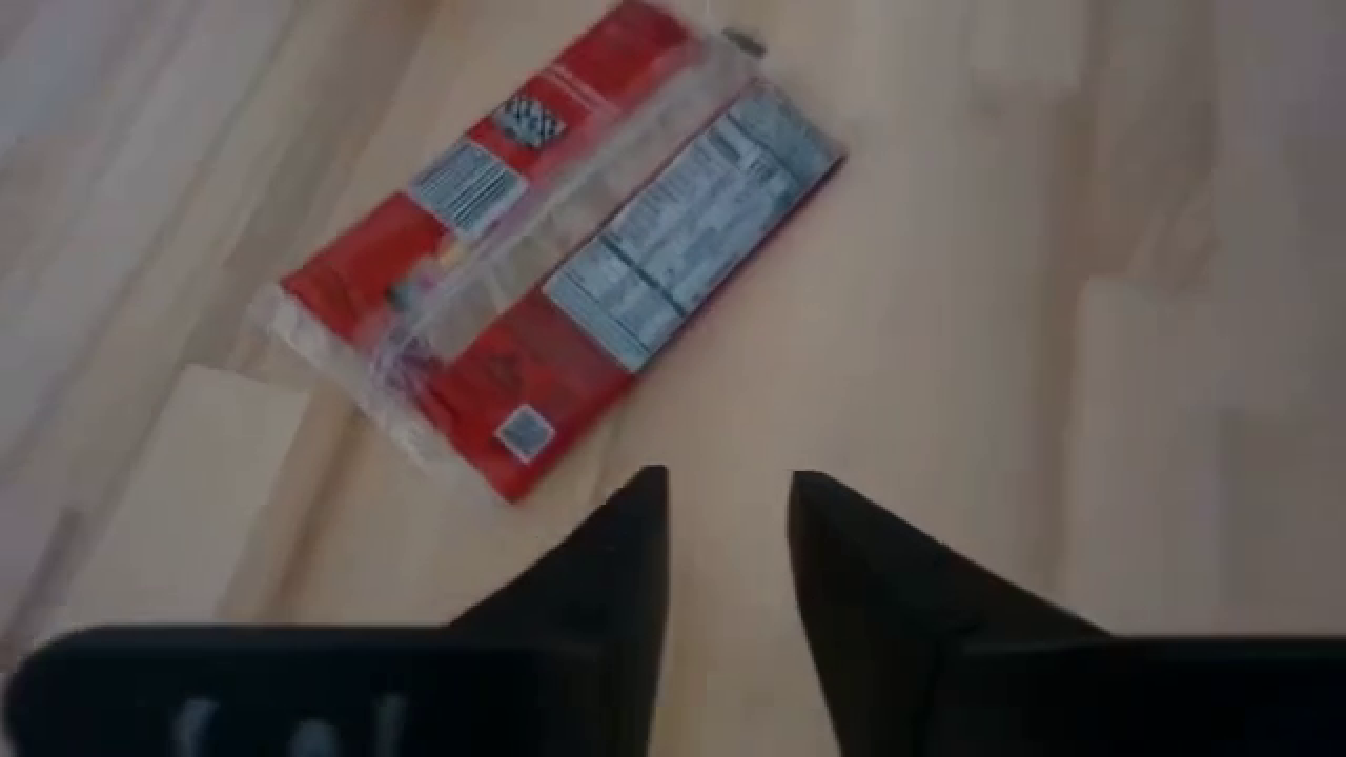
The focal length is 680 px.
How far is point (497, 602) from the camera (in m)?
0.06
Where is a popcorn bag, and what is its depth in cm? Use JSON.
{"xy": [493, 303], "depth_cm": 21.5}
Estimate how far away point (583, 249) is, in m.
0.22
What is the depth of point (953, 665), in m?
0.06
